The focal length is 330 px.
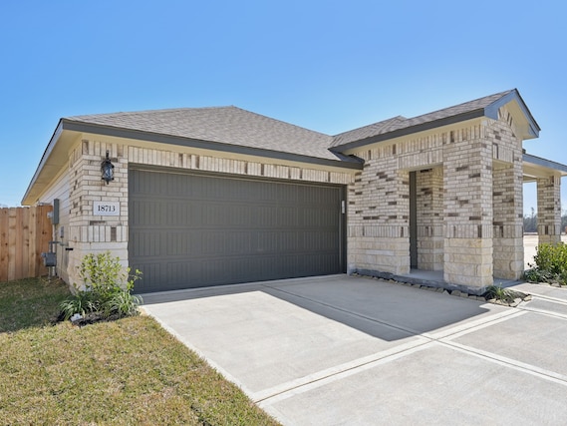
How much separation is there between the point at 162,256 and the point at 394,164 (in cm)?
572

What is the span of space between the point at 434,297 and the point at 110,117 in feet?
23.5

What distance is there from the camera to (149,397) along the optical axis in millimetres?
2628

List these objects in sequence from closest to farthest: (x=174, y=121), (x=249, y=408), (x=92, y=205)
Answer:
1. (x=249, y=408)
2. (x=92, y=205)
3. (x=174, y=121)

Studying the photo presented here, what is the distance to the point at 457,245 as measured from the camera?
6706mm

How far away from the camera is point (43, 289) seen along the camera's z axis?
23.4 ft

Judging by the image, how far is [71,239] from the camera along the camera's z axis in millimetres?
6428

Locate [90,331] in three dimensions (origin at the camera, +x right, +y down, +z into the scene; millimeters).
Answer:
(-2416, 1484, 4192)

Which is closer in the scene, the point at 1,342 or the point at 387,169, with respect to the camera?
the point at 1,342

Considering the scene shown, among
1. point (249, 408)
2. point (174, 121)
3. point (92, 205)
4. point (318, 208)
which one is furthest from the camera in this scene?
point (318, 208)

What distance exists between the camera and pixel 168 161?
21.4ft

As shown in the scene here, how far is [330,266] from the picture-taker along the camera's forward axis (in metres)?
9.01

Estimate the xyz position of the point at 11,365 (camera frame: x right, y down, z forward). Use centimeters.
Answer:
(-262, 147, 326)

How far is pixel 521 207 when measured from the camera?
8.02 metres

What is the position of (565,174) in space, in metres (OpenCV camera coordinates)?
(9.70, -1.34, 10.92)

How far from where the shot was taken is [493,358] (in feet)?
11.2

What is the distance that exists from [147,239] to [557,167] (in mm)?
12126

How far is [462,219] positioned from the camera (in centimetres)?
663

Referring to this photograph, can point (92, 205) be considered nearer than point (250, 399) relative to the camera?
No

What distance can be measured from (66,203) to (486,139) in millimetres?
9120

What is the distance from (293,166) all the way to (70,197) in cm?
482

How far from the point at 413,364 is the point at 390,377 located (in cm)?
43

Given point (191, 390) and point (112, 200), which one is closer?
point (191, 390)
